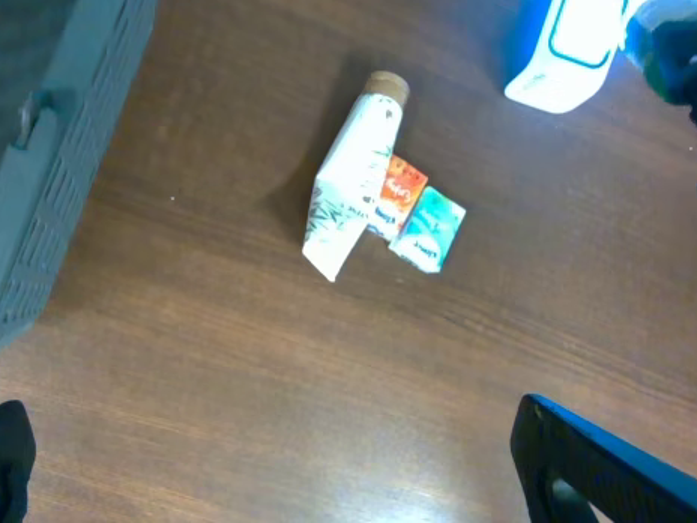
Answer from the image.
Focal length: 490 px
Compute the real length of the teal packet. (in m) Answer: Around 0.077 m, longest side.
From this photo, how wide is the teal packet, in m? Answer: 0.052 m, roughly.
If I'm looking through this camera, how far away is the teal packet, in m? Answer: Around 0.488 m.
